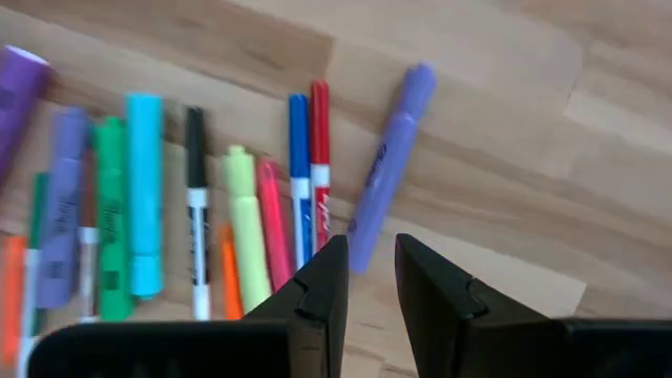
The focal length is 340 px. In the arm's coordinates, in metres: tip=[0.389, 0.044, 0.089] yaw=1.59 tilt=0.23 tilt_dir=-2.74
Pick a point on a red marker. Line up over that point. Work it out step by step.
Red marker: pixel (318, 135)
Where the gripper would land: (371, 199)
Gap right in the picture ≈ -0.031 m
Gap up in the picture ≈ 0.036 m
Picture right, in the arm's axes = (cos(yaw), sin(yaw)) = (cos(1.59), sin(1.59)) = (-0.019, 1.000)
Picture up, in the arm's axes = (-sin(yaw), cos(yaw)) = (-1.000, -0.019)
Move = gap right * picture right + gap up * picture up = -0.031 * (-0.019, 1.000) + 0.036 * (-1.000, -0.019) = (-0.035, -0.032) m
Goal = tip + move = (0.389, 0.044) + (-0.035, -0.032) = (0.354, 0.012) m
Length of the move = sqrt((-0.035)^2 + (-0.032)^2) = 0.047 m
Lined up to begin with (within 0.02 m)? 0.047 >= 0.02, so no
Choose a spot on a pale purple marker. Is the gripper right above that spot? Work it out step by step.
Pale purple marker: pixel (24, 74)
Where the gripper would land: (371, 199)
Gap right in the picture ≈ -0.196 m
Gap up in the picture ≈ 0.069 m
Picture right, in the arm's axes = (cos(yaw), sin(yaw)) = (cos(1.59), sin(1.59)) = (-0.019, 1.000)
Picture up, in the arm's axes = (-sin(yaw), cos(yaw)) = (-1.000, -0.019)
Move = gap right * picture right + gap up * picture up = -0.196 * (-0.019, 1.000) + 0.069 * (-1.000, -0.019) = (-0.065, -0.197) m
Goal = tip + move = (0.389, 0.044) + (-0.065, -0.197) = (0.324, -0.153) m
Length of the move = sqrt((-0.065)^2 + (-0.197)^2) = 0.207 m
Lined up (within 0.02 m)? 0.207 >= 0.02, so no
